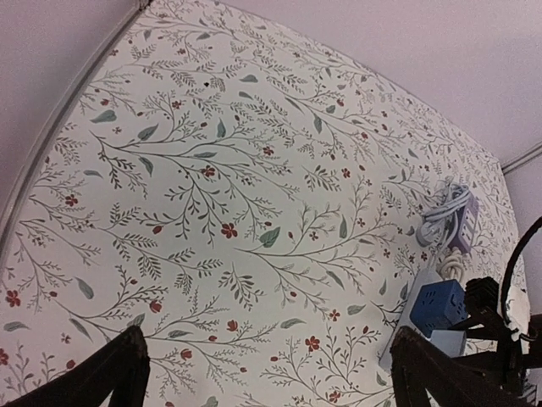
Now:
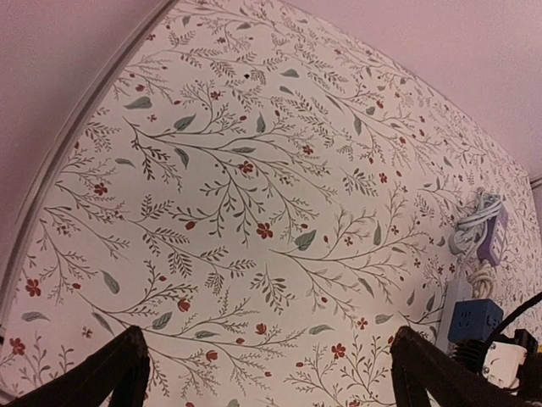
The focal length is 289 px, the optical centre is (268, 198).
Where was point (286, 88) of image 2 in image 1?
[245, 93]
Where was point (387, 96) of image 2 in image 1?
[347, 94]
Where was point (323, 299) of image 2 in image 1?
[292, 294]
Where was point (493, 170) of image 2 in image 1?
[461, 158]
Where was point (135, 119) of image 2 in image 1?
[101, 132]
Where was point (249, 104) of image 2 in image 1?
[209, 111]
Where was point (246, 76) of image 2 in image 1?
[206, 84]
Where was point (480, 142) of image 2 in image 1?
[446, 132]
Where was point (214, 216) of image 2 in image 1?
[180, 219]
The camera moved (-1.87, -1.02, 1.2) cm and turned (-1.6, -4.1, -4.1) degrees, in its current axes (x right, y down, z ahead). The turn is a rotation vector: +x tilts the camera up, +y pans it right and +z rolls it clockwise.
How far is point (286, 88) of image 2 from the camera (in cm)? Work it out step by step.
Same point in image 1: (245, 93)
Lens distortion: too large to triangulate
Depth by eye ≈ 39.6 cm
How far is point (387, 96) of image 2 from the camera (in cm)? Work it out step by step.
Same point in image 1: (347, 94)
Lens distortion: too large to triangulate
Depth by eye ≈ 48.5 cm
